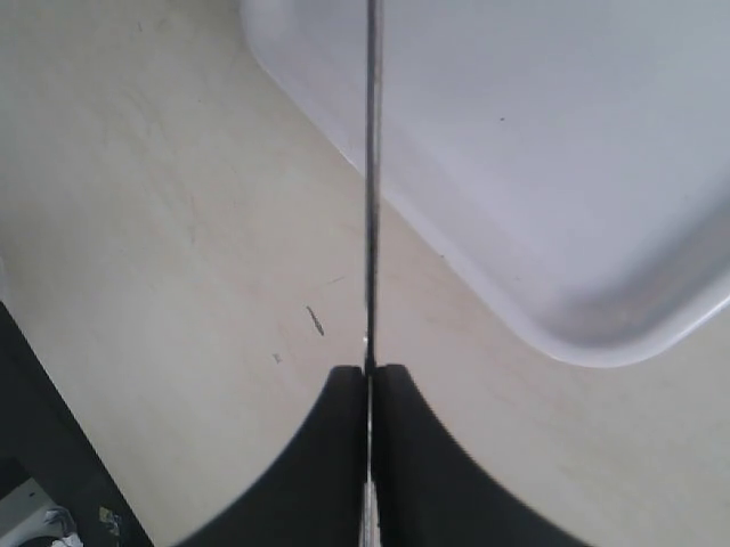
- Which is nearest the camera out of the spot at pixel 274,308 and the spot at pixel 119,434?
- The spot at pixel 274,308 is in front.
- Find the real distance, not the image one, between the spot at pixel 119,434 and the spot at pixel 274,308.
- ~177 millimetres
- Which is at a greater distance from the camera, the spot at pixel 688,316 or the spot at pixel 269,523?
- The spot at pixel 688,316 is further away.
